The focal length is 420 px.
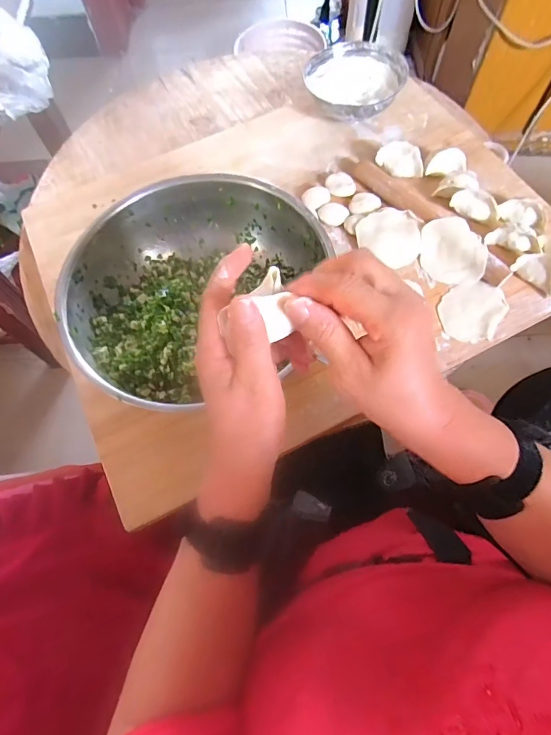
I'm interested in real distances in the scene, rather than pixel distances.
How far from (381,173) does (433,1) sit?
0.961 meters

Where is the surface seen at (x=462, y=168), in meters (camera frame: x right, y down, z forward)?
(0.255, -0.272, 0.579)

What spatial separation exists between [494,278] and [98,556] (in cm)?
58.1

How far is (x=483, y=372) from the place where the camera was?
1.116m

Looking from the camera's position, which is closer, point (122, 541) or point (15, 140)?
point (122, 541)

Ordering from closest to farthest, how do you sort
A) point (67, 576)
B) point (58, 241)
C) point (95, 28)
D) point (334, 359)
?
point (334, 359), point (67, 576), point (58, 241), point (95, 28)

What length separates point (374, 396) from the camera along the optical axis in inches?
9.78

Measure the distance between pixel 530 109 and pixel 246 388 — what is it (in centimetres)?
132.4

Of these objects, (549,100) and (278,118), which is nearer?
(278,118)

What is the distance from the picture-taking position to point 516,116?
115.6 centimetres

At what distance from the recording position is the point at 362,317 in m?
0.230

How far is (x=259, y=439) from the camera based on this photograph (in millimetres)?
270

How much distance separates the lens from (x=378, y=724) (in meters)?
0.214

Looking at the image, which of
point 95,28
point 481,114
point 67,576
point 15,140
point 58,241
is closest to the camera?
point 67,576

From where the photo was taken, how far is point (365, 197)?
0.574 metres

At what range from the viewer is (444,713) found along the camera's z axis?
21.7 centimetres

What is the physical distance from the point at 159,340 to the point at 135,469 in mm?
141

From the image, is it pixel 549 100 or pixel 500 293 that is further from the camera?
pixel 549 100

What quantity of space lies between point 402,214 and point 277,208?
164mm

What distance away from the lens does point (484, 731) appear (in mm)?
202

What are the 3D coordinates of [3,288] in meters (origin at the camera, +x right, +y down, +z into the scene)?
(-0.500, -0.146, 0.779)

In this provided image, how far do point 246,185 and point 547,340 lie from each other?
85.6 cm

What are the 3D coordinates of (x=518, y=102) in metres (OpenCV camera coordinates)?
(0.645, -0.705, 1.125)
